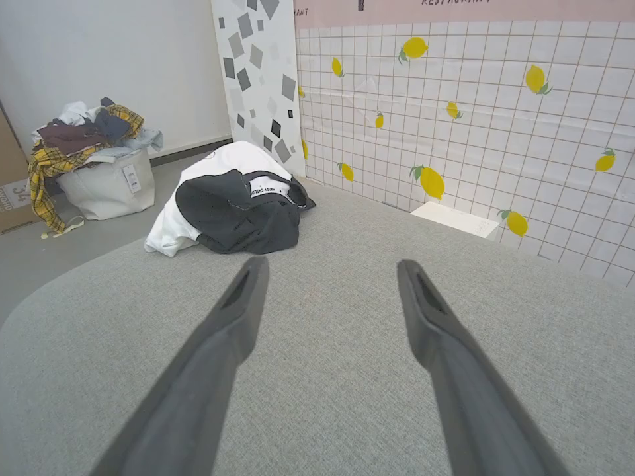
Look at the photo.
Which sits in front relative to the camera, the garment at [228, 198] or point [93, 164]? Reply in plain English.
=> The nearer one is the garment at [228, 198].
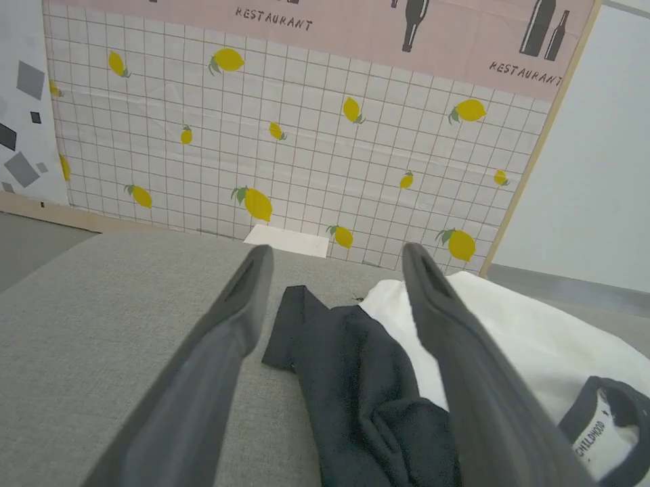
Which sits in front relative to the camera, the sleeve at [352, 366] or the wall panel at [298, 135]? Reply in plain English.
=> The nearer one is the sleeve.
